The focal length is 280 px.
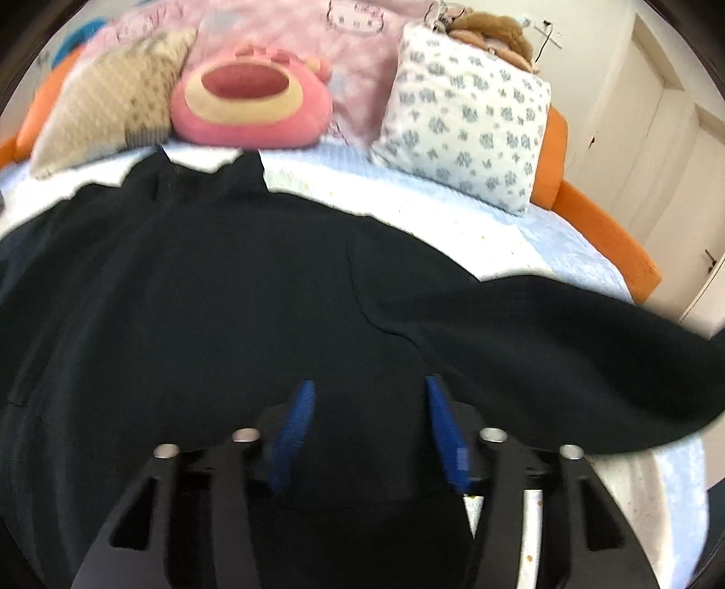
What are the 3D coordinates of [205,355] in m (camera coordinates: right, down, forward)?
(-0.081, 0.022, 0.123)

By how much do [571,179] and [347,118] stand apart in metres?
1.252

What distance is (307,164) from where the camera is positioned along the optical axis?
41.2cm

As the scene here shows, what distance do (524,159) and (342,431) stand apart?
658 millimetres

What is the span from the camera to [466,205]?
51.1 cm

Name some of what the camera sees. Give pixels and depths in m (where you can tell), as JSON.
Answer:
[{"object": "pink plush", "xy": [248, 102], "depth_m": 0.339}, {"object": "beige cushion", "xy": [113, 100]}, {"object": "pale blue bed cover", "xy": [566, 254], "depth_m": 0.492}, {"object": "flowered white pillow", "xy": [471, 118], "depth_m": 0.428}, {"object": "large black garment", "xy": [226, 290], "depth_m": 0.153}]

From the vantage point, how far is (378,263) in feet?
0.666

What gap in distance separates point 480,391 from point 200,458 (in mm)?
135

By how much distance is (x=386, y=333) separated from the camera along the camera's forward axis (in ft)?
0.526

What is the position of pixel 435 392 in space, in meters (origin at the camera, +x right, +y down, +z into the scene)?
(0.030, 0.034, 0.112)

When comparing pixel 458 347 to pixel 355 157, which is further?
pixel 355 157

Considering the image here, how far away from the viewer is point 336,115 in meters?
0.544

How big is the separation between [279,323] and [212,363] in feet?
0.145

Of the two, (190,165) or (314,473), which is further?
(190,165)

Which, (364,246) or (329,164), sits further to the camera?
(329,164)

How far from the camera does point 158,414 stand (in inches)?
3.75

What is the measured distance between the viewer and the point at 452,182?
0.542 meters

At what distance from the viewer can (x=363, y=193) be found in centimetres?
35.4
